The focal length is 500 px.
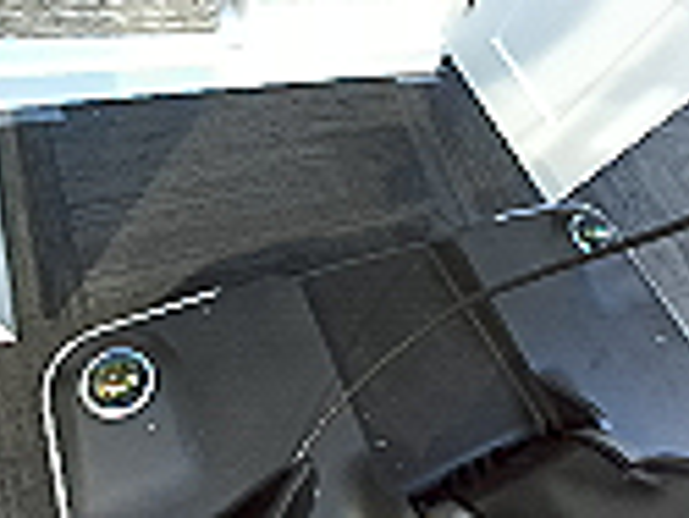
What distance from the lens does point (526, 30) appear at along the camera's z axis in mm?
804

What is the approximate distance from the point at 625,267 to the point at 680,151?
2.546 feet

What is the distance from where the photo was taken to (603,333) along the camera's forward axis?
54.1 cm

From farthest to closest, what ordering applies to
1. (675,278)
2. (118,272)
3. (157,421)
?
(675,278)
(118,272)
(157,421)

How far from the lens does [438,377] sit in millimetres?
501

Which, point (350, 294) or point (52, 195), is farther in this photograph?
point (52, 195)

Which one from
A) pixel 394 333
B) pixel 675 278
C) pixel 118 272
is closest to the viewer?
pixel 394 333

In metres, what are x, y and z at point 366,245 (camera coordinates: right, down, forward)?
(0.038, -0.023, 0.837)

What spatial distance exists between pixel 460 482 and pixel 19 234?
640 millimetres

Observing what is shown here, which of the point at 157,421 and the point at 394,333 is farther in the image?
the point at 394,333

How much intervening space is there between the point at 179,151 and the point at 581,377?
658mm

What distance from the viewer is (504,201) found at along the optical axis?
960mm

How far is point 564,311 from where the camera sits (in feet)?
1.788

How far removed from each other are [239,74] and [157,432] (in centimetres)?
64.2

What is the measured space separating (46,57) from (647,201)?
115.6cm

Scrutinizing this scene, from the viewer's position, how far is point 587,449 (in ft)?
1.277

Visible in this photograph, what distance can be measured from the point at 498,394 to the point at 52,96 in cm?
74.3

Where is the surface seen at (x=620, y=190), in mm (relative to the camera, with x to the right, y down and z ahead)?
(609, -152, 1059)

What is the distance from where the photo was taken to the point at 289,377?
438mm

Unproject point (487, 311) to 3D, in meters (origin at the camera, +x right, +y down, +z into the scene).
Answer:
(0.159, 0.058, 0.537)

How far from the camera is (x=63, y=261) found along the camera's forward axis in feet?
2.269

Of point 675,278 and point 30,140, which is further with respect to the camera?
point 675,278

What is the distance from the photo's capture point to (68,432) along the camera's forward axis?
0.381 meters
